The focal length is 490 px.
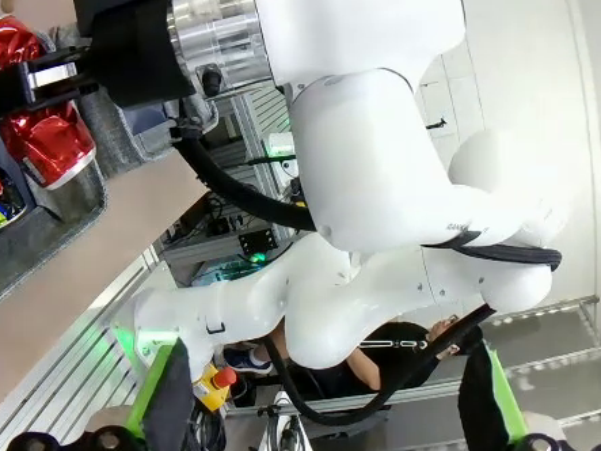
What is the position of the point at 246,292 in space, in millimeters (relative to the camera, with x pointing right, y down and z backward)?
(-93, 115, -837)

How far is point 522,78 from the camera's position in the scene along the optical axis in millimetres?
2963

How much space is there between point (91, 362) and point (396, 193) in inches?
24.85

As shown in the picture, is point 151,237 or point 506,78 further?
point 506,78

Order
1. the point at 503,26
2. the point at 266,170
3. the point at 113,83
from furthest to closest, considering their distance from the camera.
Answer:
the point at 503,26 → the point at 266,170 → the point at 113,83

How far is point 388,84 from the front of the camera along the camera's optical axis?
0.959 ft

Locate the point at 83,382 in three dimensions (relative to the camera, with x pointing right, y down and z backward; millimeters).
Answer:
(-341, 244, -694)

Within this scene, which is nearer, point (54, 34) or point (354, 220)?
point (354, 220)

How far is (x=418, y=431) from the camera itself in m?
3.13

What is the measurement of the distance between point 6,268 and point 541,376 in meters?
3.54

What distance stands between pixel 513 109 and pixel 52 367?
10.441 ft

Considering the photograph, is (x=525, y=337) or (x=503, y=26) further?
(x=525, y=337)

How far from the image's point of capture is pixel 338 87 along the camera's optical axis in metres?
0.29

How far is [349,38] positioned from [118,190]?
1.660 ft

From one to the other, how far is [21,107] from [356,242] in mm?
227

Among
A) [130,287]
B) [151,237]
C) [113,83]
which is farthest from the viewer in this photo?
[130,287]

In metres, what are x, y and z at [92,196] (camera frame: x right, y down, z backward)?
(-0.234, -0.034, -0.522)

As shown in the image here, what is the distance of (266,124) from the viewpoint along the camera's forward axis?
1.99 meters

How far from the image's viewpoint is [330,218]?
0.31 metres

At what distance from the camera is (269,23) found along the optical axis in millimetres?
259

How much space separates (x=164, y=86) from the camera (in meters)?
0.28

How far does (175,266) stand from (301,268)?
142.6 cm

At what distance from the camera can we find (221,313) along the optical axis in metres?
0.82
